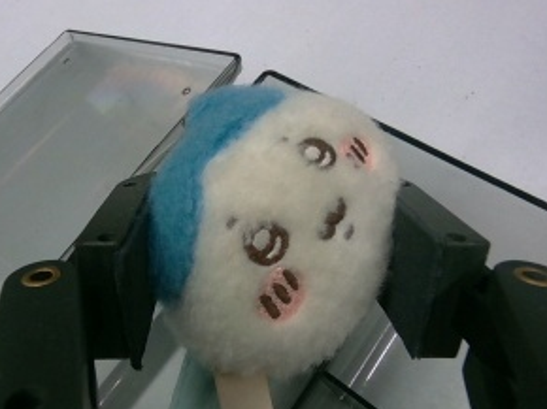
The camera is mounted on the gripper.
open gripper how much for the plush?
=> 4.7 centimeters
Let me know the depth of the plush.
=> 7.1 centimeters
